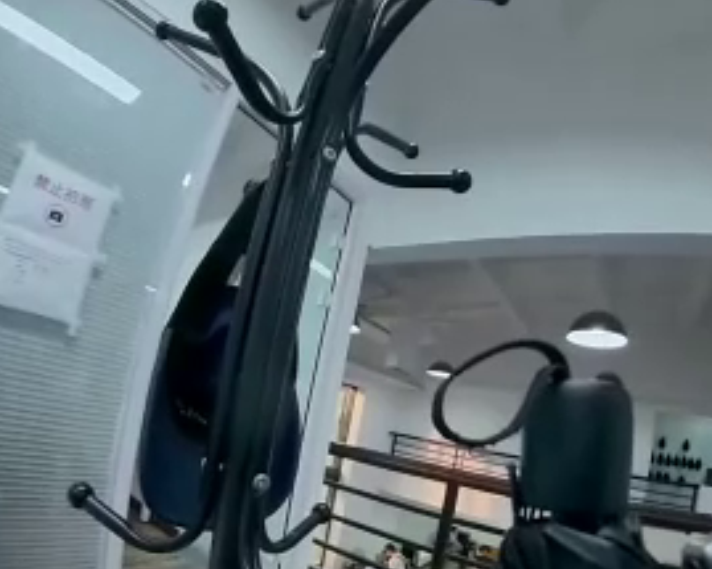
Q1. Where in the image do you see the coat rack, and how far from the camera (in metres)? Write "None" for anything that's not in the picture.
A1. [303, 197], 0.31m

